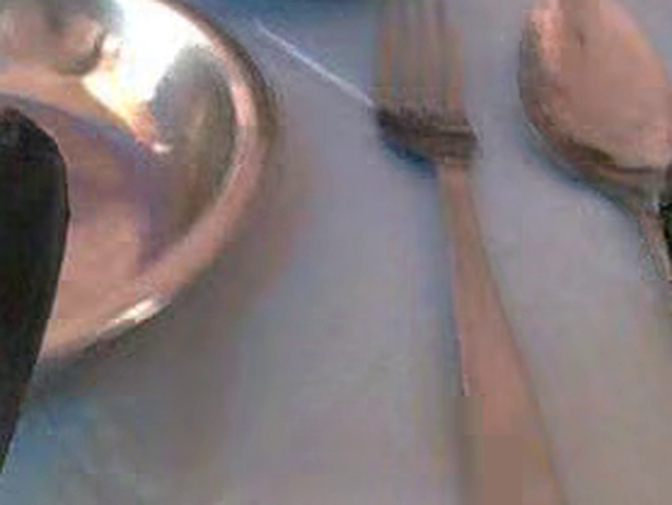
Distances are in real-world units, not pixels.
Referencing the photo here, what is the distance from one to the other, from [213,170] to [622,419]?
8.4 centimetres

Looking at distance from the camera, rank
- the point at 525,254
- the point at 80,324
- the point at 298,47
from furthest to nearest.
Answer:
the point at 298,47, the point at 525,254, the point at 80,324

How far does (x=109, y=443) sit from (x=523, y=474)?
0.065 meters

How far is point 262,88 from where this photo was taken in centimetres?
19.1

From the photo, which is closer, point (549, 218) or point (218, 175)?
point (218, 175)

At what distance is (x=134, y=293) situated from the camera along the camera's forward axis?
14.2 cm

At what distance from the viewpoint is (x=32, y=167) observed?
8.9 cm

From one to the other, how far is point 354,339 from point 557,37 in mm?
110

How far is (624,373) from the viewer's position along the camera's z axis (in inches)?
7.21

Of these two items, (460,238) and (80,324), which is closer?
(80,324)

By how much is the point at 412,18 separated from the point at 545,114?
67mm

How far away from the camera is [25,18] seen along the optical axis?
21.4cm

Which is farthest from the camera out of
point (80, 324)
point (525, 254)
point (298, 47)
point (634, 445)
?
point (298, 47)

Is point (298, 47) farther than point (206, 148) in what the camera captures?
Yes

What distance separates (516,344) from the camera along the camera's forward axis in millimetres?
185

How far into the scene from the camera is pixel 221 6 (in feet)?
0.906

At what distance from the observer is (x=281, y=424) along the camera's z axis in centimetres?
16.3

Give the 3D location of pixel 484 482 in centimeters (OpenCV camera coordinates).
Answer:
(2.3, 3.5, 16.0)

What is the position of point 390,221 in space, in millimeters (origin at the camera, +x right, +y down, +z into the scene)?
(11, -7, 210)

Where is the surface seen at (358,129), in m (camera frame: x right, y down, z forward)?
(0.005, -0.030, 0.237)

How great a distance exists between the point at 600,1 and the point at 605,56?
2.2cm

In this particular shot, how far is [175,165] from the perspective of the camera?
19.6 centimetres

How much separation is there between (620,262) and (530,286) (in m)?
0.023
